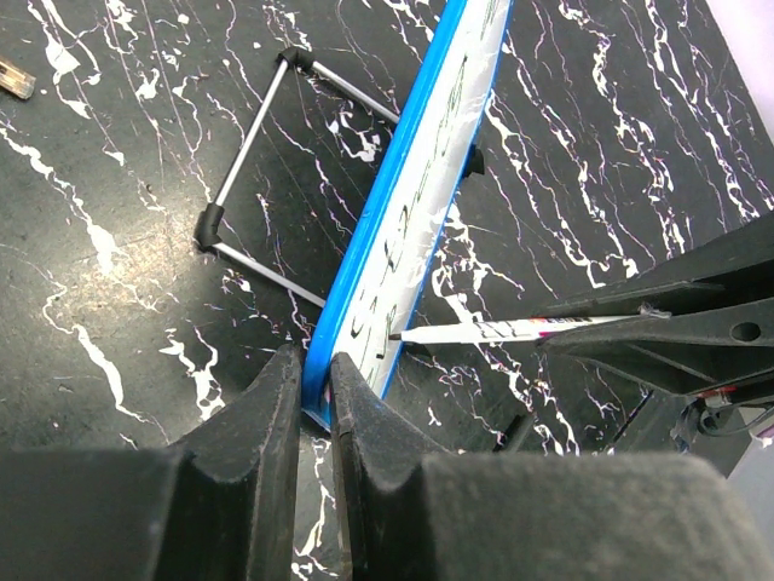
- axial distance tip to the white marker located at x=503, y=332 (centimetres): 7
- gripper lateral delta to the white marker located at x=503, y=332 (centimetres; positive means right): 9
